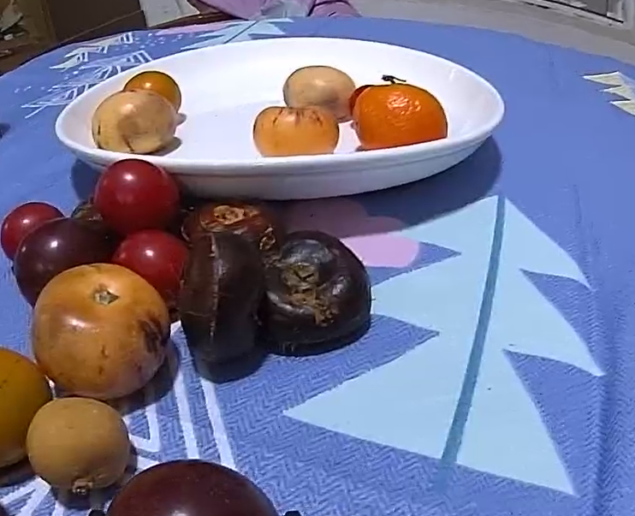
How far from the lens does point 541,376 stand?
16.3 cm

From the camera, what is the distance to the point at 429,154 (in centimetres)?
21.4

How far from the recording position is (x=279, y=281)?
0.566 feet

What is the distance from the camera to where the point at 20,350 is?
0.572 feet

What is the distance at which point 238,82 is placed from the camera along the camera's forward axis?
38.1cm

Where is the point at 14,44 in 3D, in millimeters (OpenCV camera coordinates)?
(-728, -615, 1145)

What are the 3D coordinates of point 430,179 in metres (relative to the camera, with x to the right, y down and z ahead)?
(0.059, -0.042, 0.269)

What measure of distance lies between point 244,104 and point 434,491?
11.30 inches

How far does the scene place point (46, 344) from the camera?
13.6 cm

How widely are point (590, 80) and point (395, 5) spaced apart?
0.977 m

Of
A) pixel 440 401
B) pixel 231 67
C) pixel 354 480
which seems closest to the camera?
pixel 354 480

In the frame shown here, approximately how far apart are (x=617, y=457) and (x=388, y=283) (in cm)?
10.4

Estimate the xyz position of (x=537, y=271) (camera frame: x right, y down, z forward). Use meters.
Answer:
(0.093, 0.001, 0.210)

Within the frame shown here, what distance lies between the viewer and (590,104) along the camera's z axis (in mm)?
407

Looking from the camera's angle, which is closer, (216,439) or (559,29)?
(216,439)

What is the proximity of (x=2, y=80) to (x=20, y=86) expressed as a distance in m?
0.068

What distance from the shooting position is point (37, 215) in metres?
0.210

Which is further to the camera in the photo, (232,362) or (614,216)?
(614,216)

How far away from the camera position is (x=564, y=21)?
1.181m

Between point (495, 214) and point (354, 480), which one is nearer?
point (354, 480)

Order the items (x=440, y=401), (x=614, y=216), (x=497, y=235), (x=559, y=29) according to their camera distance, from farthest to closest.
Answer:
(x=559, y=29) → (x=614, y=216) → (x=497, y=235) → (x=440, y=401)

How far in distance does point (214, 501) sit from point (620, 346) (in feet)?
0.524

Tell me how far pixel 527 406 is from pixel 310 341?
7.3cm
